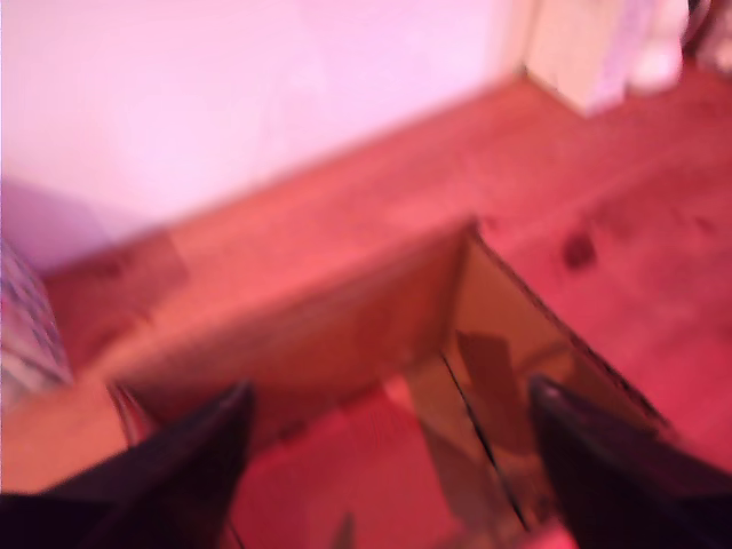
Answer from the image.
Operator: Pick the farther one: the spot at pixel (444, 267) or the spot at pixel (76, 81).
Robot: spot at pixel (76, 81)
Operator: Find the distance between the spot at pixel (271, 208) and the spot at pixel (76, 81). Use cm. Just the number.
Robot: 17.9
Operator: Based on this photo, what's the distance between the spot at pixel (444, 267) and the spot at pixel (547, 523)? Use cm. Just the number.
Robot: 16.2
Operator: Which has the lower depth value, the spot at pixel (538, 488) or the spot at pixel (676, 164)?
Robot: spot at pixel (538, 488)
